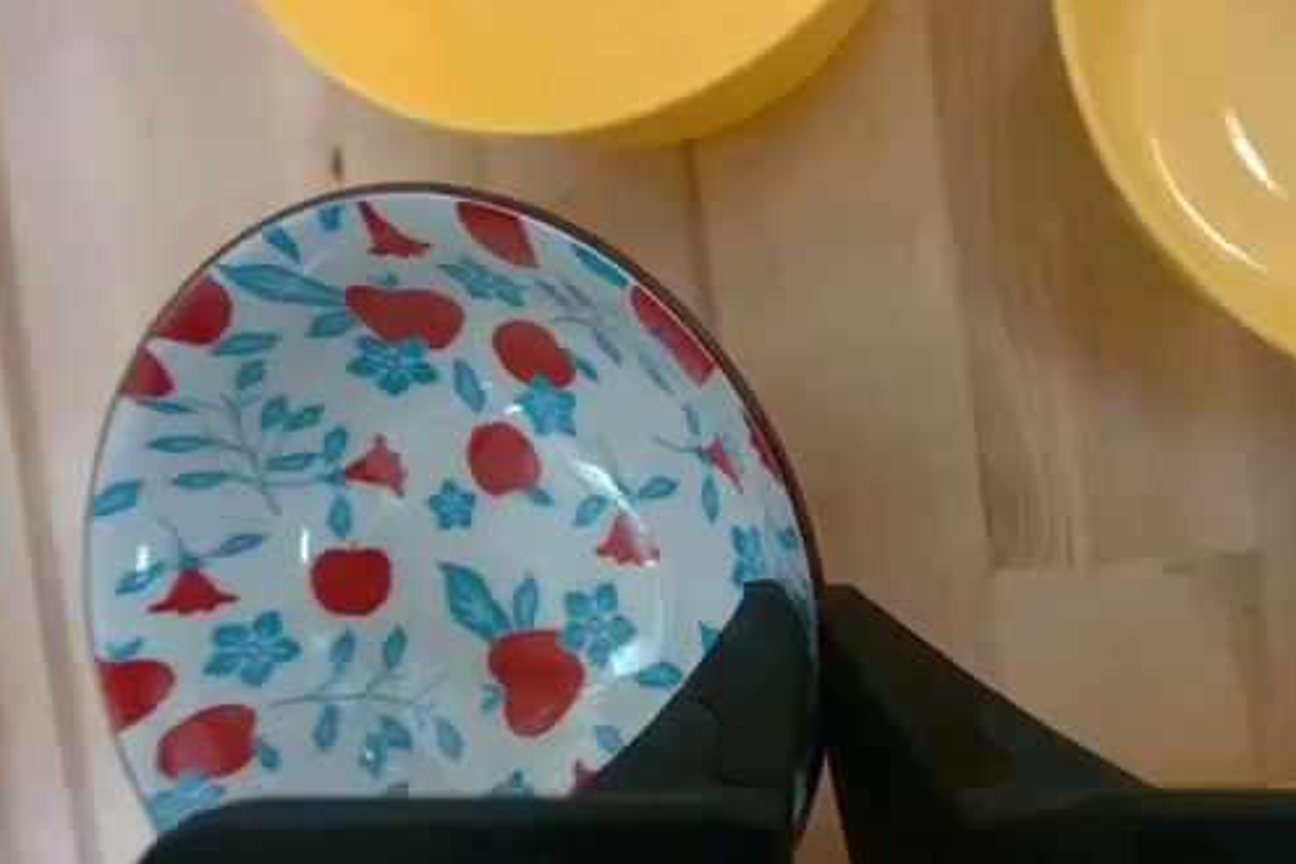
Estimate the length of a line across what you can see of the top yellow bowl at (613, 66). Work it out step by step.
Real span ≈ 7.6 cm
Edge pixels: (320, 68), (815, 68)
Span in the image = 815 − 320 = 495 px
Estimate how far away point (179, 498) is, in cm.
13.6
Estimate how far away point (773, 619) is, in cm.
9.3
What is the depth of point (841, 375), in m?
0.158
